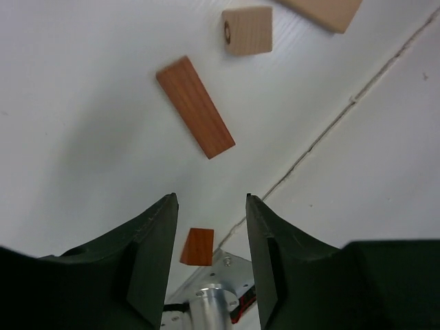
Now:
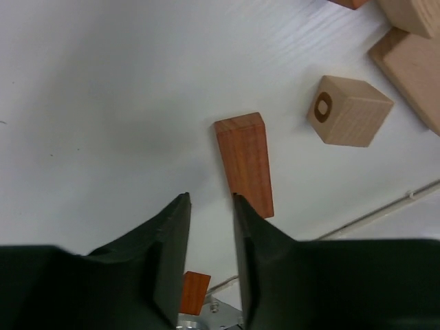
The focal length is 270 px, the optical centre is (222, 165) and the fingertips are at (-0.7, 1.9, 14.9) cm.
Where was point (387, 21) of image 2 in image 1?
out of view
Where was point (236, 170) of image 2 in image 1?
[184, 106]
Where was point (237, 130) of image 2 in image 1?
[170, 70]
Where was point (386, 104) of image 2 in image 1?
[265, 9]
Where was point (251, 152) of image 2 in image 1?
[189, 86]
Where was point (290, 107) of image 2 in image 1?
[209, 44]
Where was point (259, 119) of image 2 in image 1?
[185, 58]
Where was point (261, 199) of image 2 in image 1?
[216, 129]
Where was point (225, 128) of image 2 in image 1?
[162, 71]
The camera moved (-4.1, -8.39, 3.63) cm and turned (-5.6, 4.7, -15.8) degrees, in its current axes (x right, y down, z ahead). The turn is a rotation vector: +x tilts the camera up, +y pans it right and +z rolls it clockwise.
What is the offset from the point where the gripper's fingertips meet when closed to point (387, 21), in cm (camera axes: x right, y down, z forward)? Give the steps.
Match in image 1: out of view, so can't triangulate
Depth by eye ≈ 14.3 cm
Right of the camera = (x − centre x) × depth ÷ focal length = (387 − 222) × 14.3 ÷ 270 = 8.7 cm
Down from the camera = (y − centre y) × depth ÷ focal length = (21 − 165) × 14.3 ÷ 270 = -7.6 cm
Offset = (right, down, depth) − fingertips = (8.7, -7.6, 14.3) − (-0.7, 1.9, 14.9) = (9.4, -9.5, -0.6) cm
If I closed now, would that point be between the fingertips? no
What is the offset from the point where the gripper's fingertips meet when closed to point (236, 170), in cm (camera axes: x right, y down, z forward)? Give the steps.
Match in image 1: (184, 106)
Lens distortion: small
Without the rotation = (184, 106) rotated by (5.6, -4.7, 15.8) degrees = (182, 65)
Disparity in y = 65 − 170 = -105 px
Pixels from centre = 65 − 165 = -100 px
Depth = (focal length × move down − pixels from centre × move ahead) ÷ disparity = (270 × (-8.39) − (-100) × 3.63) ÷ (-105) = (-2265.3 − (-363)) ÷ (-105) = -1902.3 ÷ (-105) = 18.1 cm
Right of the camera = (x − centre x) × depth ÷ focal length = (236 − 222) × 18.1 ÷ 270 = 0.9 cm
Down from the camera = (y − centre y) × depth ÷ focal length = (170 − 165) × 18.1 ÷ 270 = 0.3 cm
Offset = (right, down, depth) − fingertips = (0.9, 0.3, 18.1) − (-0.7, 1.9, 14.9) = (1.6, -1.6, 3.2) cm
If I closed now, would that point be between the fingertips? no
